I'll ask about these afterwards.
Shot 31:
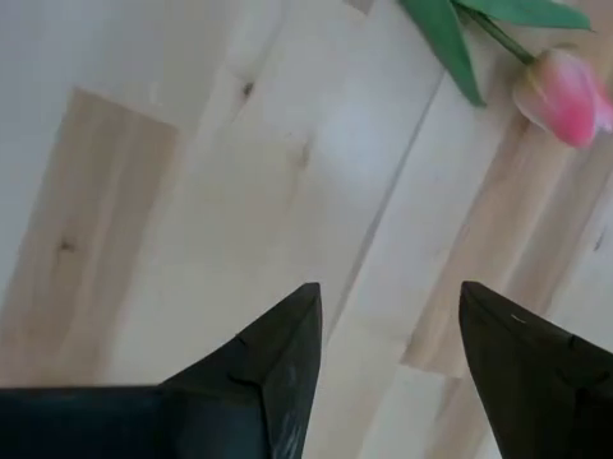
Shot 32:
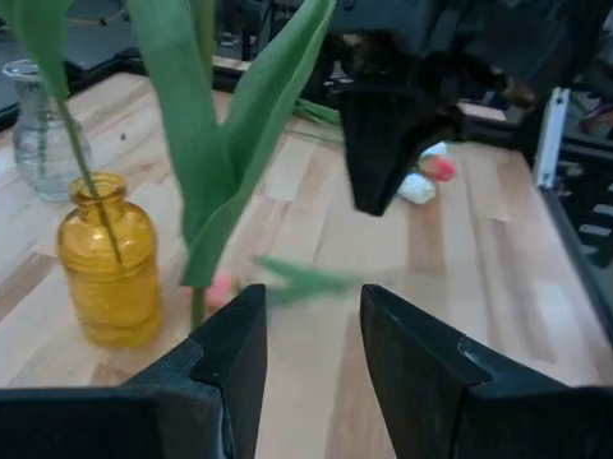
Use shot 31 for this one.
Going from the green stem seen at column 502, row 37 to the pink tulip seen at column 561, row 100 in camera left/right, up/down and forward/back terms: 2.0 centimeters right, 3.3 centimeters down and 1.4 centimeters back.
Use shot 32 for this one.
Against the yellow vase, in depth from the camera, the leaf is closer.
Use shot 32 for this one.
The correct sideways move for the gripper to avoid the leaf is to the right.
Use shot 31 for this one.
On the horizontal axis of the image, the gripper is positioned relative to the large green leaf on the left.
